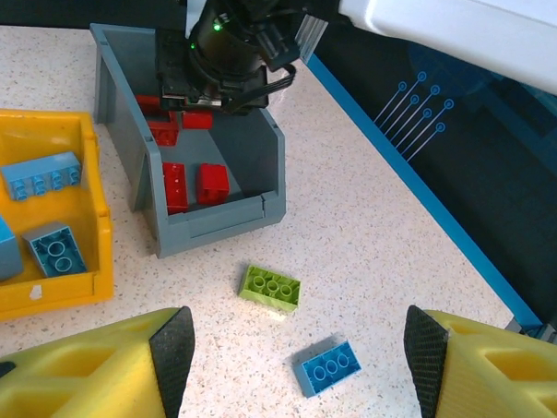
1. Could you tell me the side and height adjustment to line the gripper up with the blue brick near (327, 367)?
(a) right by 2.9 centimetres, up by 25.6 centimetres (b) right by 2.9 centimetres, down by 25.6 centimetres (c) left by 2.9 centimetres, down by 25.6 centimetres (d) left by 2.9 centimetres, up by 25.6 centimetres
b
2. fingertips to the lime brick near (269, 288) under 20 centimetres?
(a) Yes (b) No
b
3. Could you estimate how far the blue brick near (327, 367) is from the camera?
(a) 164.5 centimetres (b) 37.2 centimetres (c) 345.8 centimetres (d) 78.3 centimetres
b
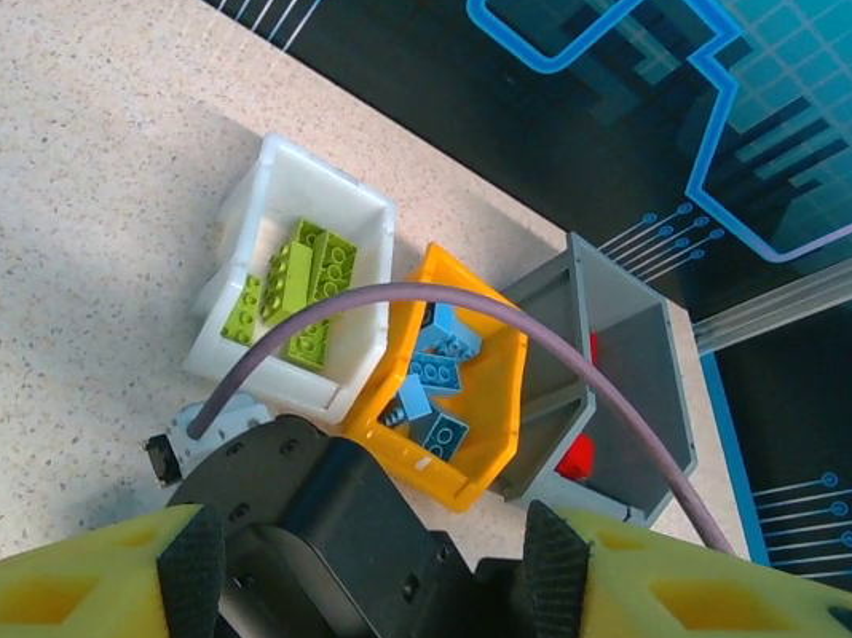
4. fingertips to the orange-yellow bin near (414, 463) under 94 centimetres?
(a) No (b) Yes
b
